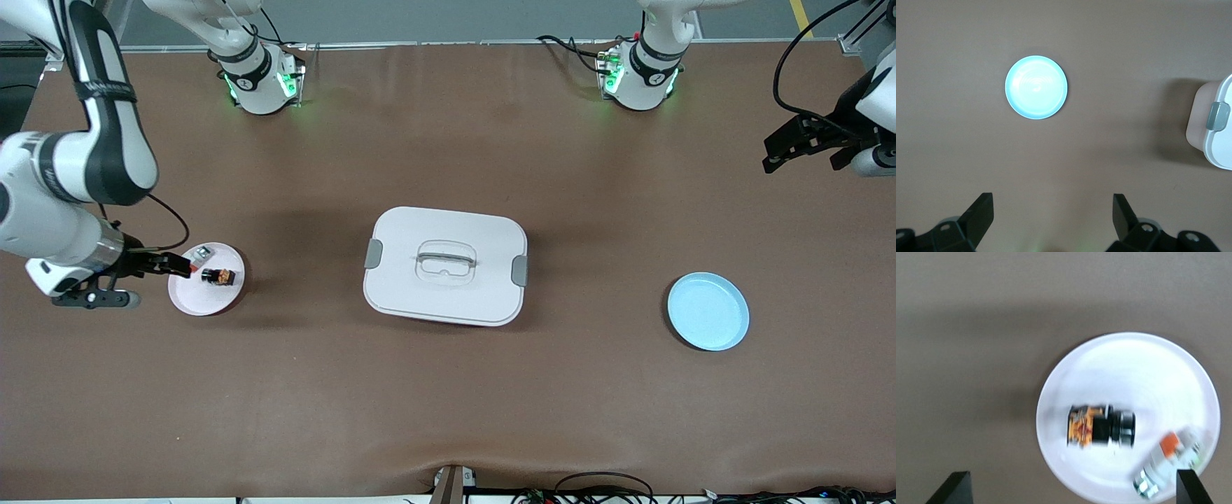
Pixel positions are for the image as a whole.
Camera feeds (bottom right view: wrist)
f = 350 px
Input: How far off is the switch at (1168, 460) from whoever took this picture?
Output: Close to 34.1 cm.
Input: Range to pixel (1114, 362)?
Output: Roughly 34.9 cm from the viewpoint.
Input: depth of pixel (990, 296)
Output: About 34.8 cm.
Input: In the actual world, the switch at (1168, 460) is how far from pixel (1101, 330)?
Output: I get 14.5 cm.
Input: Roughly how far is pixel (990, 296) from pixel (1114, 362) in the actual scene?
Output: Close to 14.0 cm.
